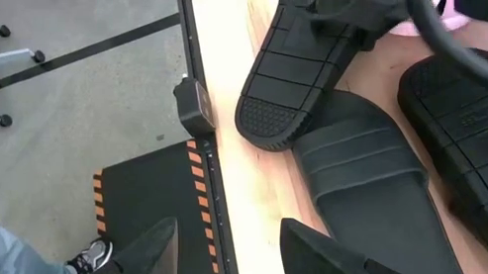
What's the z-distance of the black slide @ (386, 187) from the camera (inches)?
9.8
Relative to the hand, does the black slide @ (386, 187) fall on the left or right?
right
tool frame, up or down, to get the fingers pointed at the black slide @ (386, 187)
down
